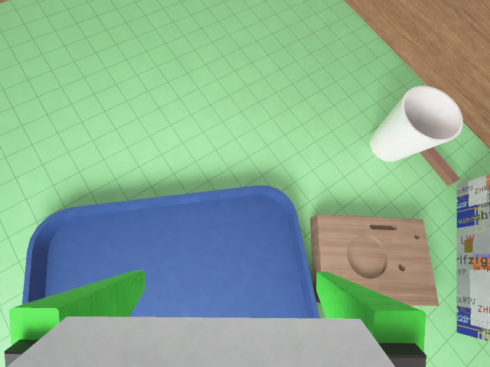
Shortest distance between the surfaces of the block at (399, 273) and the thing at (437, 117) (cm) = 8cm
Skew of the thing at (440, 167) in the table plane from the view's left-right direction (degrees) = 59°
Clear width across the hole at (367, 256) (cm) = 5cm
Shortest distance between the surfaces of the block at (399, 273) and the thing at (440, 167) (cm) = 9cm
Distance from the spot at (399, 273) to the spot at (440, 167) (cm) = 18cm
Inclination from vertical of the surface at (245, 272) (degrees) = 90°
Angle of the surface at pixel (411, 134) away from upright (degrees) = 6°
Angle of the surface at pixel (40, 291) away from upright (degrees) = 0°
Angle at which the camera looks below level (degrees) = 71°
